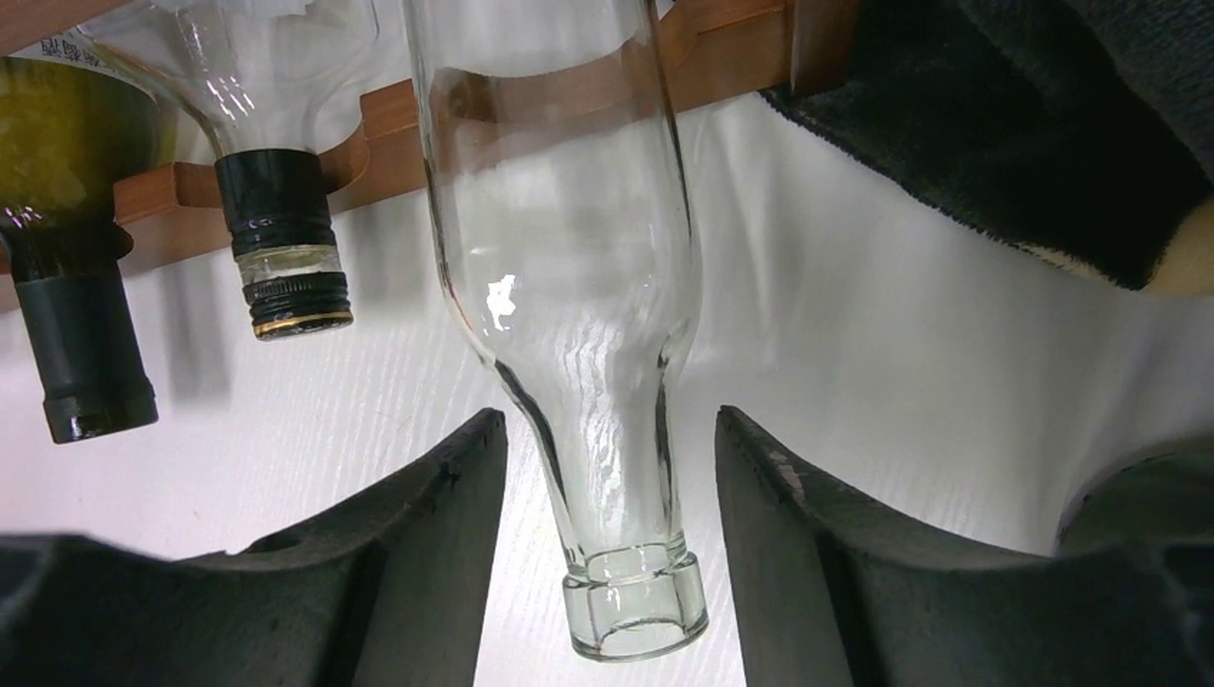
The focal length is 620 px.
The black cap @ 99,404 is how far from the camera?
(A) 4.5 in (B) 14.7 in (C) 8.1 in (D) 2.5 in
C
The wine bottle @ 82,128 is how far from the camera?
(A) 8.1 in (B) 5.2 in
A
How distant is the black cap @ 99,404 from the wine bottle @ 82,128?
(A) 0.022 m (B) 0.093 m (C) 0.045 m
B
